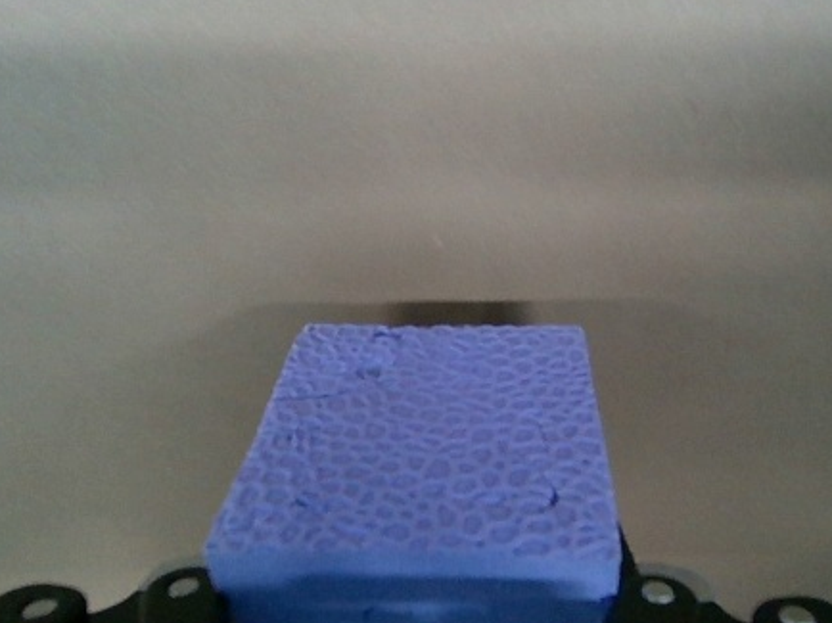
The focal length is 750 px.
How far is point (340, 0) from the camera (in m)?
0.151
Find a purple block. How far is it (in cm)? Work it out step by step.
Location: (415, 551)
Opposite edges: (217, 519), (616, 519)
Size in pixels = 616 - 217 = 399 px
Physical size: about 5.8 cm
Depth = focal length * physical size / size in pixels = 750 * 5.8 / 399 = 10.9 cm
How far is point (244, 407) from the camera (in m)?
0.185
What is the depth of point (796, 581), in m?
0.210
